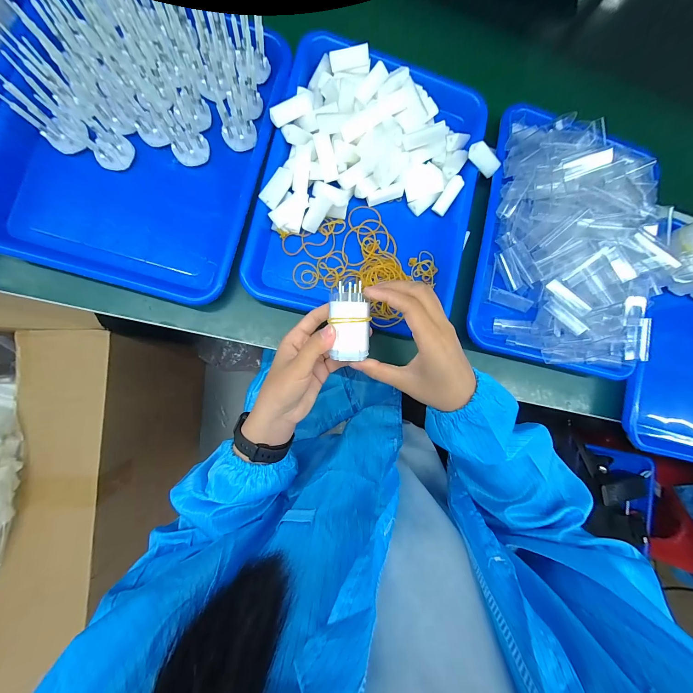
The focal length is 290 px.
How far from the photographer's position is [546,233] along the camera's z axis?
365mm

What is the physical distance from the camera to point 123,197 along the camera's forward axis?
0.325 meters

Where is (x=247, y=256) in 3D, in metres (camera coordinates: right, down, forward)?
(-0.110, -0.100, 0.323)

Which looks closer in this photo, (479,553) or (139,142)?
(479,553)

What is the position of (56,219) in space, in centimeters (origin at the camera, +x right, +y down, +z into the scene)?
(-30.8, -13.5, 31.0)

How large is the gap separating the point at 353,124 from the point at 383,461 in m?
0.384

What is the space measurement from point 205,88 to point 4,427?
0.618 m

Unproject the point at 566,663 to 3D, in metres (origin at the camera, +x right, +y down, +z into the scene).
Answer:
(0.129, 0.186, 0.171)

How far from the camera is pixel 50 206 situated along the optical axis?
1.016 feet

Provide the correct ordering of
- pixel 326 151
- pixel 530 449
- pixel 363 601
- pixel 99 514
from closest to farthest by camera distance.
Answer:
pixel 363 601, pixel 530 449, pixel 326 151, pixel 99 514

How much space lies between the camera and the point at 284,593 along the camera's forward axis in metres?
0.203

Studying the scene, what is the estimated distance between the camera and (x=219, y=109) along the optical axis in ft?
1.098

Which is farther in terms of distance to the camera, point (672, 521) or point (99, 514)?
point (672, 521)

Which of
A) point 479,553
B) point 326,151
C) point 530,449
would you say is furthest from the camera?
point 326,151

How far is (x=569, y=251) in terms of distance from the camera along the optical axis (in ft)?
1.182

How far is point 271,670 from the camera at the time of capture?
0.549ft

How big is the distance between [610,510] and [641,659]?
805 millimetres

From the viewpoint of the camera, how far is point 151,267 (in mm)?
331

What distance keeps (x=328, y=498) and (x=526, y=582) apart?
0.178 m

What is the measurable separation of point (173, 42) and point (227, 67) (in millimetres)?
56

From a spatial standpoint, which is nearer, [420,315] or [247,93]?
[420,315]

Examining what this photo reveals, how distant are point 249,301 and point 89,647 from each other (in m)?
0.297

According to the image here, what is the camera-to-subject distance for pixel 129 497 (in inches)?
23.32
